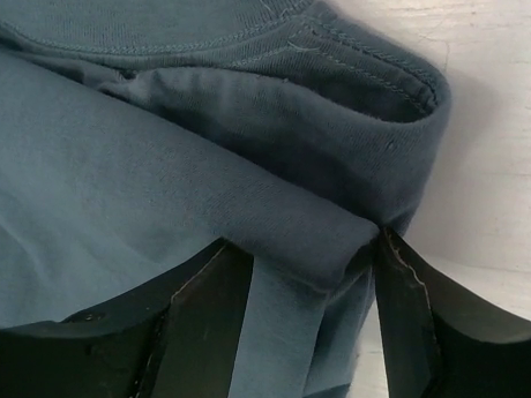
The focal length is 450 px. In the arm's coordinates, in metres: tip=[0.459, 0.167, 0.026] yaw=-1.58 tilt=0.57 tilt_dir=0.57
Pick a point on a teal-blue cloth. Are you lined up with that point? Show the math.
Teal-blue cloth: at (152, 115)
Where the gripper would land: (312, 237)
Gap right in the image ≈ -0.050 m
Gap up in the image ≈ 0.039 m
Image right, in the arm's axes = (cos(yaw), sin(yaw)) = (cos(-1.58), sin(-1.58)) = (-0.009, -1.000)
Image up, in the arm's axes = (-sin(yaw), cos(yaw)) = (1.000, -0.009)
Move = gap right × image right + gap up × image up = -0.050 × (-0.009, -1.000) + 0.039 × (1.000, -0.009) = (0.039, 0.050) m
New position = tip + move = (0.459, 0.167) + (0.039, 0.050) = (0.498, 0.217) m
Distance to move = √(0.039² + 0.050²) = 0.063 m
Lined up (within 0.02 m)? 0.063 ≥ 0.02, so no
